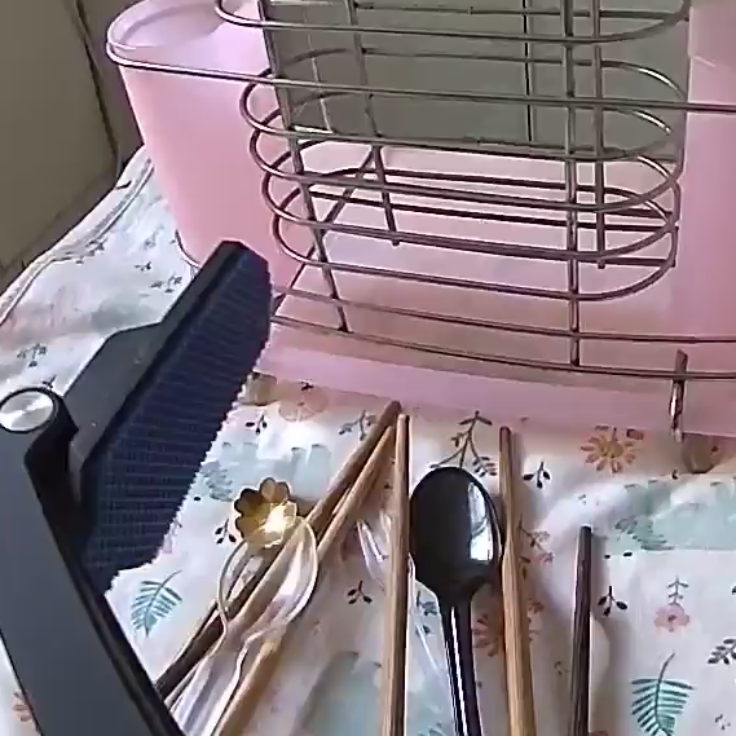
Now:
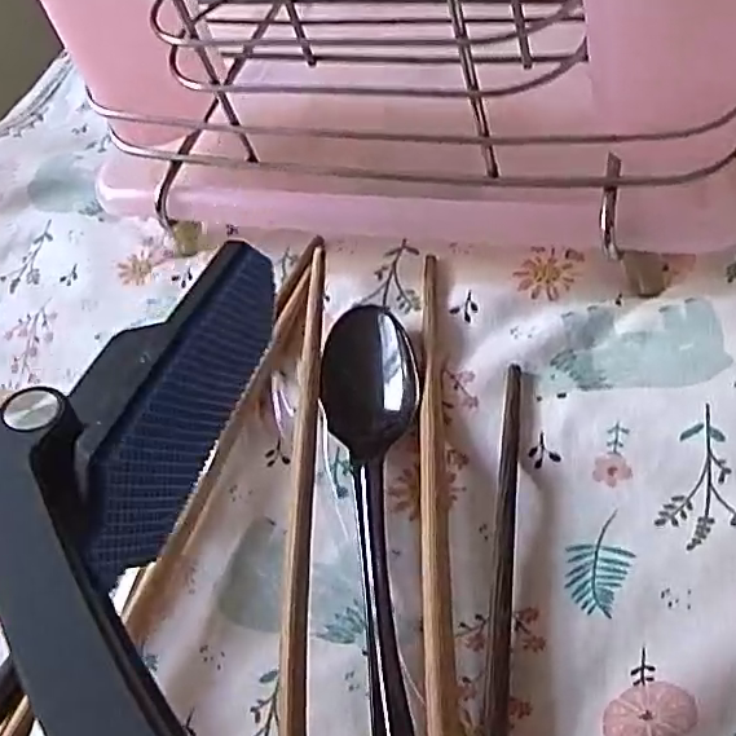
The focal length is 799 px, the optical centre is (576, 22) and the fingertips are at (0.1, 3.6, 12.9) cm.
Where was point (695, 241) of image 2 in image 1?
out of view
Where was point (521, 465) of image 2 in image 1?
[592, 613]
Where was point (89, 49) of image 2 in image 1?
[190, 206]
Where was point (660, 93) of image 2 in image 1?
[731, 304]
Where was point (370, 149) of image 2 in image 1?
[461, 332]
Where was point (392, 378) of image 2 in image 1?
[479, 535]
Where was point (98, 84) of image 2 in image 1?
[191, 236]
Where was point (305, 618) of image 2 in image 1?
out of view
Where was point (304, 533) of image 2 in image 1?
[400, 669]
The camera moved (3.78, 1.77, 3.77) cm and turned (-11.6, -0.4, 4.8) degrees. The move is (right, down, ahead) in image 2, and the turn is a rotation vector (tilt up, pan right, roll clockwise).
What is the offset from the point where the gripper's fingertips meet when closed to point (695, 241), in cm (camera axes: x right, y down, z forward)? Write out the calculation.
In image 1: out of view, so can't triangulate
Depth by eye: about 24.8 cm
Right of the camera: about 3.8 cm
Down from the camera: about 7.0 cm
From the fingertips = (right, down, depth) - fingertips = (3.8, 7.0, 24.8) - (0.1, 3.6, 12.9) = (3.7, 3.4, 11.9) cm
Between the fingers? no
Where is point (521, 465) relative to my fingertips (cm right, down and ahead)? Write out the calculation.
In image 1: (592, 613)
Lens distortion: too large to triangulate
Depth by eye: about 21.1 cm
Right of the camera: about -1.6 cm
Down from the camera: about 13.2 cm
From the fingertips = (right, down, depth) - fingertips = (-1.6, 13.2, 21.1) - (0.1, 3.6, 12.9) = (-1.7, 9.6, 8.2) cm
Between the fingers? no
